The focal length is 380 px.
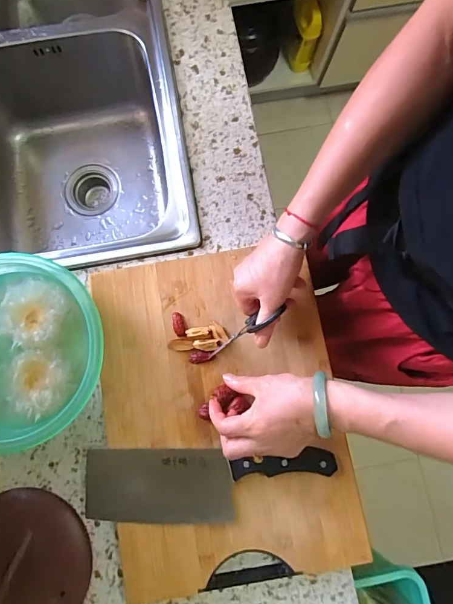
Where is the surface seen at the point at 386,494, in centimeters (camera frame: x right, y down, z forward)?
(51.9, 62.5, 134.1)

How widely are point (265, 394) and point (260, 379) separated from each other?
23 millimetres

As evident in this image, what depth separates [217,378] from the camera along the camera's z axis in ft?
1.614

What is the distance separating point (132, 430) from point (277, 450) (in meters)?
0.180

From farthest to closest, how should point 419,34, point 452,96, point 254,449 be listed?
point 254,449, point 452,96, point 419,34

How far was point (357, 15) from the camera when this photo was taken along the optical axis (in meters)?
1.010

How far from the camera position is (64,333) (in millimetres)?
480

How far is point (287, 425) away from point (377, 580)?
0.319 m

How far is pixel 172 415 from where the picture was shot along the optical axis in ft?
1.580

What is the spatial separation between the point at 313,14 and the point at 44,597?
1381 mm

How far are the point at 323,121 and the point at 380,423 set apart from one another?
1305 mm

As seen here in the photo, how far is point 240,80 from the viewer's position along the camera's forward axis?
0.563m

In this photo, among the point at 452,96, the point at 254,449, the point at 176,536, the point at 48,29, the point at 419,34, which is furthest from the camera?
the point at 48,29

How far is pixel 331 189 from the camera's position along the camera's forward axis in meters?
0.366

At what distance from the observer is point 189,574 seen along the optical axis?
0.466 m

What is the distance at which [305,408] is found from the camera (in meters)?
0.403

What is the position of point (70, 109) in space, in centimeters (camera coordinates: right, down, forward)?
(-31.6, -39.1, 71.4)

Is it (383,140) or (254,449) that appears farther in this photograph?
(254,449)

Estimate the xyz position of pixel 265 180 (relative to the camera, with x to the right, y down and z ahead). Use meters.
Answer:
(0.054, -0.181, 0.547)

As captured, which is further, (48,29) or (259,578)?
(48,29)

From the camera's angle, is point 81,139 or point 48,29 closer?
point 48,29

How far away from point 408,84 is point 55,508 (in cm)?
60.0

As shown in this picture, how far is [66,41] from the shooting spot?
57.5 cm
